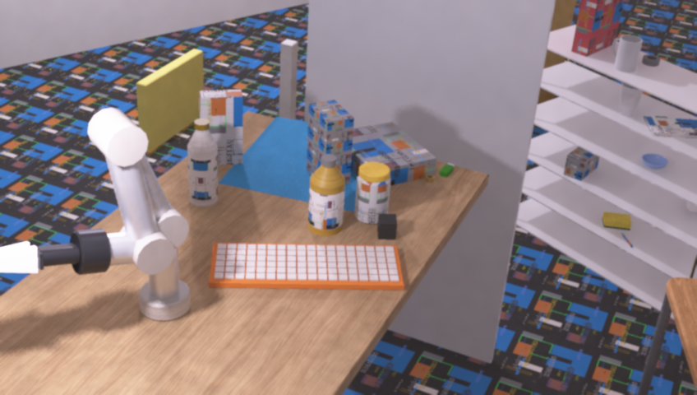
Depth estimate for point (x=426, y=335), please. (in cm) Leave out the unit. 292
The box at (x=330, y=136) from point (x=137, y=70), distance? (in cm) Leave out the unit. 275
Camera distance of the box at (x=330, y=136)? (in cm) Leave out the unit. 201
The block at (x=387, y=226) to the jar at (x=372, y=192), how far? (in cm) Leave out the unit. 8
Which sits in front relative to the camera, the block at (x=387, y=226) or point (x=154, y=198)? point (x=154, y=198)
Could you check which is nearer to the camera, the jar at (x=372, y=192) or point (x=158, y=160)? jar at (x=372, y=192)
